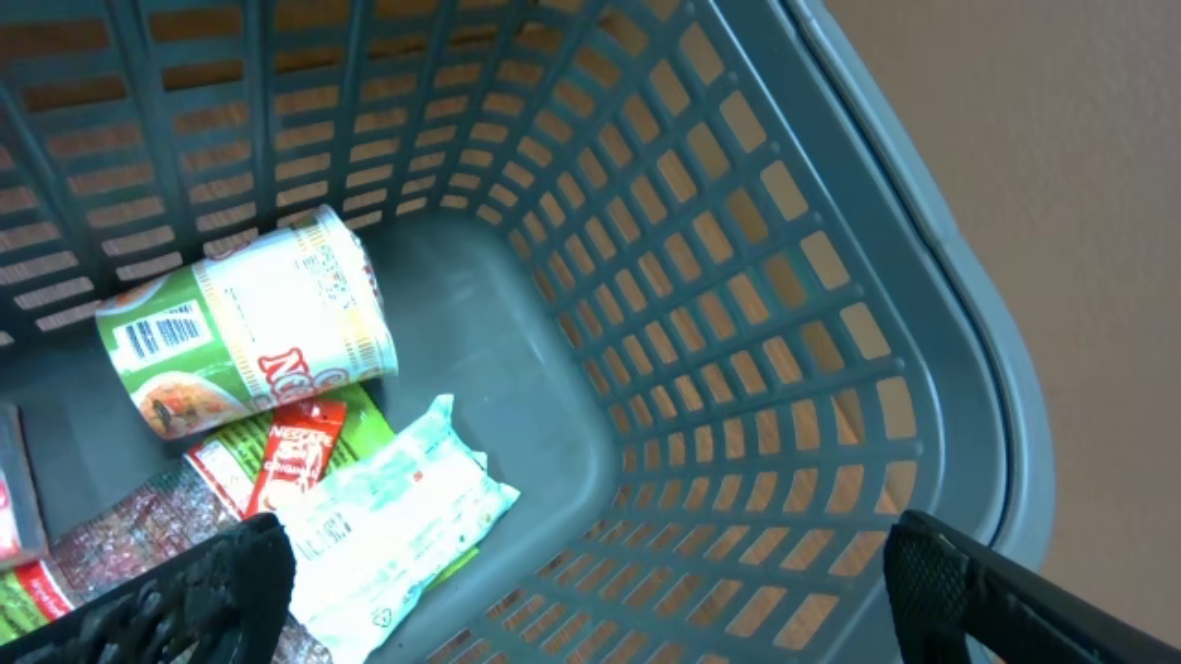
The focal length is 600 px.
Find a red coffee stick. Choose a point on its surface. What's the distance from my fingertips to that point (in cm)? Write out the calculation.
Where the fingertips would meet: pixel (585, 545), depth ≈ 9.5 cm
Red coffee stick: pixel (309, 421), depth ≈ 31.3 cm
Forward = object depth − fingertip depth = 31.3 − 9.5 = 21.8 cm
Right of the fingertips ≈ -14.7 cm
Down from the fingertips ≈ 1.2 cm
Total distance = √(forward² + right² + down²) = √(21.8² + (-14.7)² + 1.2²) = 26.3 cm
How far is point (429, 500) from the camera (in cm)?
31.2
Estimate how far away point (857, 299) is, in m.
0.228
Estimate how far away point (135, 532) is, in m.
0.267
